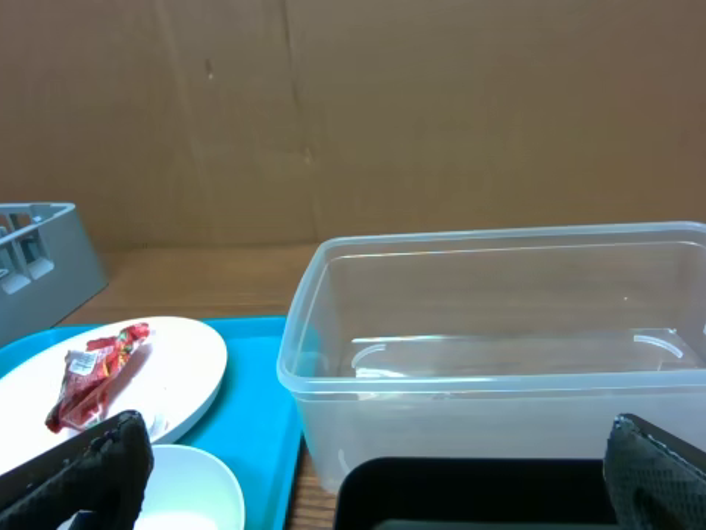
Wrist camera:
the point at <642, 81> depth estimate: 50 centimeters
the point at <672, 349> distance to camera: 38 centimeters
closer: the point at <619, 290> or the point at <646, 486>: the point at <646, 486>
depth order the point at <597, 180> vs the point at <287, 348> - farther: the point at <597, 180>
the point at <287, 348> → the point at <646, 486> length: 22 centimeters
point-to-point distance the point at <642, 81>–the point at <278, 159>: 42 centimeters
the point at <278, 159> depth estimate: 60 centimeters
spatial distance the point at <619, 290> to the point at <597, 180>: 22 centimeters
